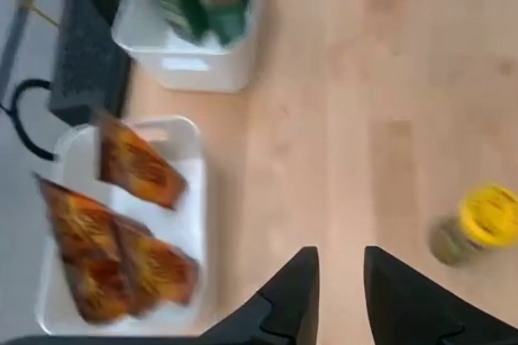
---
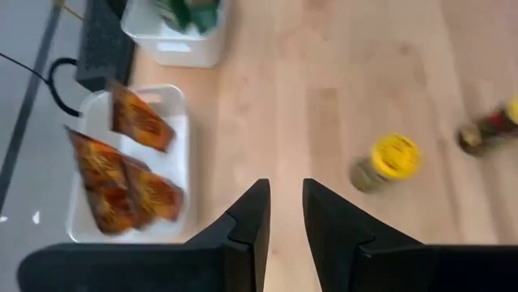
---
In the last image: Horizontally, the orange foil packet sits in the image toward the left.
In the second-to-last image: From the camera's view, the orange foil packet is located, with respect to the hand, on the left.
